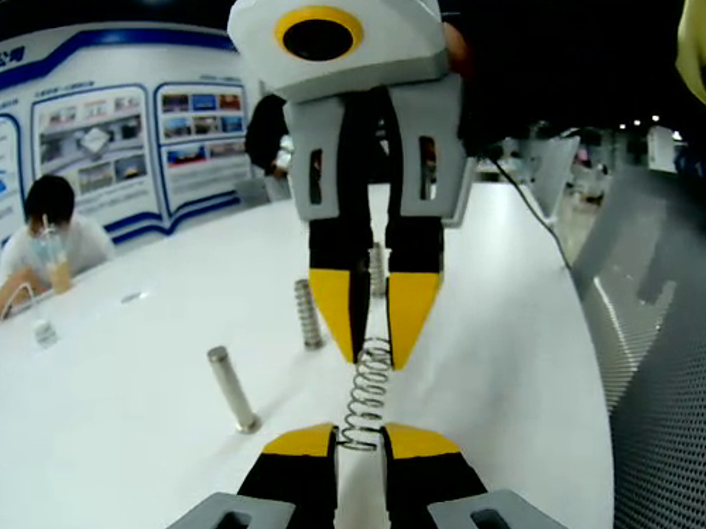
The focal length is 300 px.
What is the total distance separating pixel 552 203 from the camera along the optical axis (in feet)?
3.12

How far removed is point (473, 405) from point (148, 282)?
1.807ft

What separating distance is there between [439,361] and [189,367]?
0.21 metres

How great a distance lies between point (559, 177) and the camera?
0.94 meters

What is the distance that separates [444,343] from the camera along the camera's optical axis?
225 millimetres

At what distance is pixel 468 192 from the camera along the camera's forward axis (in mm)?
110

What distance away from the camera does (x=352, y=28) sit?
7.2cm

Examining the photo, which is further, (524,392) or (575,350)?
(575,350)

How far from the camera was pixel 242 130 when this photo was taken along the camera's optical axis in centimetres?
241.4

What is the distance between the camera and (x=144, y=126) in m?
1.63

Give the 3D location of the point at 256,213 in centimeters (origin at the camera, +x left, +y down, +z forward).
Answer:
(37.6, -20.2, 111.8)

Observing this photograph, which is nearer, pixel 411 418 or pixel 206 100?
pixel 411 418

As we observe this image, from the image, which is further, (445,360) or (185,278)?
(185,278)

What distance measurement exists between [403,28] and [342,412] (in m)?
0.19

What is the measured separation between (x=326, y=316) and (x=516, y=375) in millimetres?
142

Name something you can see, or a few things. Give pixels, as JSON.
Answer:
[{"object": "spring", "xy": [365, 392]}]

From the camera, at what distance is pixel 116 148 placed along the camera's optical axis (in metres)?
1.48

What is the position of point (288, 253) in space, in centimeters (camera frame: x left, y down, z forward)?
(11.4, -2.1, 52.2)
